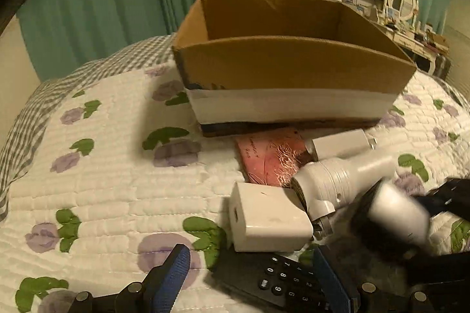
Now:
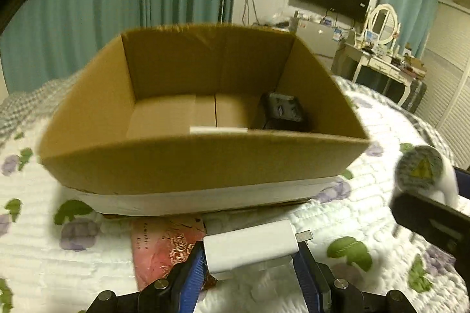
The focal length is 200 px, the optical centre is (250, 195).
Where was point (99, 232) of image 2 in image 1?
[201, 149]
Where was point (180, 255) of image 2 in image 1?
[288, 160]
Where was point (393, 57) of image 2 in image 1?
[415, 33]
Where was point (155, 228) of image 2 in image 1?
[260, 140]
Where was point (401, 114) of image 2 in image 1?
[430, 77]
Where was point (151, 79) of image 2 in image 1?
[226, 36]
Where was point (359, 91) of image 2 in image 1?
hidden
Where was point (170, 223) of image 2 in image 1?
[275, 136]
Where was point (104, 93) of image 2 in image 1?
[200, 37]
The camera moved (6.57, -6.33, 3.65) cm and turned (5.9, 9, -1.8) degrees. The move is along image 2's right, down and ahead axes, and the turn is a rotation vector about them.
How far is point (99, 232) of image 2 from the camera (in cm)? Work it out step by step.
Same point in image 1: (201, 149)
Lens distortion: too large to triangulate
Estimated depth ~ 14.8 cm
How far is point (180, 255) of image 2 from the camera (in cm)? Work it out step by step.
Same point in image 1: (288, 160)
Lens distortion: too large to triangulate
Estimated depth ~ 15.3 cm
